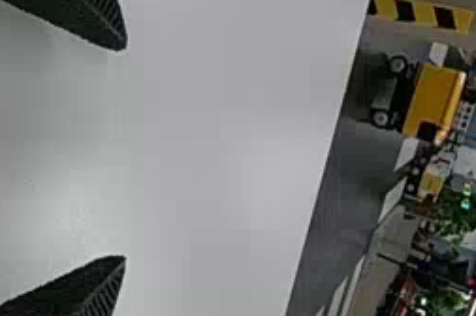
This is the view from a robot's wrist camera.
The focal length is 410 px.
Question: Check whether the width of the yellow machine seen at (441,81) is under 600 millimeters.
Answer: Yes.

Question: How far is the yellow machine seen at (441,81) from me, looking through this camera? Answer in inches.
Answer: Somewhere near 149.1 inches.

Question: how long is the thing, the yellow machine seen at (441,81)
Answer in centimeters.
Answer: It measures roughly 67.8 centimeters.

